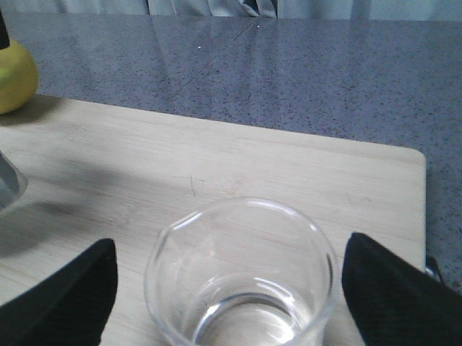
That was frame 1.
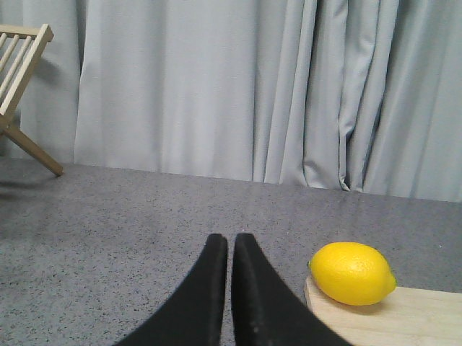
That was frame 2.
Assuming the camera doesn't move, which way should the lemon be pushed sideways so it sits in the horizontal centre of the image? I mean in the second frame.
Left
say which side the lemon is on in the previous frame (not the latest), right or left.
Left
